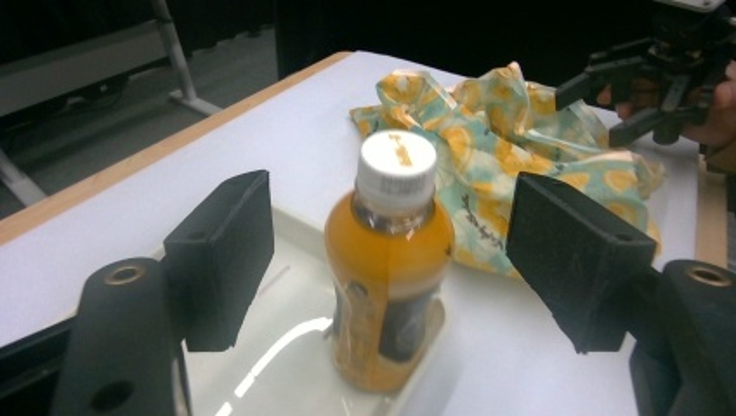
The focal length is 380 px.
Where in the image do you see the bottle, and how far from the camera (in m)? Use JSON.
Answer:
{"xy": [387, 260], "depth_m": 0.157}

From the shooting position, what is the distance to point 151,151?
0.460 m

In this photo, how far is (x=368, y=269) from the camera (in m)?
0.159

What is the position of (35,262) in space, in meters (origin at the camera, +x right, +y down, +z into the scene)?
(-0.278, 0.045, 0.312)

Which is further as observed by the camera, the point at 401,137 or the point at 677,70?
the point at 677,70

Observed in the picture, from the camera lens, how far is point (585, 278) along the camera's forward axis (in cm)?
7.8

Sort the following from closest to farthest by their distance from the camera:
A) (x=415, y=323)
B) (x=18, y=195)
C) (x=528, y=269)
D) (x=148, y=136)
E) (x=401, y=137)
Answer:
(x=528, y=269)
(x=401, y=137)
(x=415, y=323)
(x=18, y=195)
(x=148, y=136)

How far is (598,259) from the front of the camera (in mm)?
74

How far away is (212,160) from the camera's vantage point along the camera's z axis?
422mm

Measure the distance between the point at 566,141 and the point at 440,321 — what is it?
0.270 m

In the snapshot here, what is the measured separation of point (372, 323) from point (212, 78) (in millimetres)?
2186

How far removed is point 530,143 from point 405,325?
0.295 meters

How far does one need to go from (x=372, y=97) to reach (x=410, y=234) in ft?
1.360

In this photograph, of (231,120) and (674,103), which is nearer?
(674,103)

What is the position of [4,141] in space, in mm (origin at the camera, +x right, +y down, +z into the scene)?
(-1530, -283, 1576)

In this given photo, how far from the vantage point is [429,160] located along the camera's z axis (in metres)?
0.153

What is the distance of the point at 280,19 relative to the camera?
1442 mm

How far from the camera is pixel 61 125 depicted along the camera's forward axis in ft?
5.502
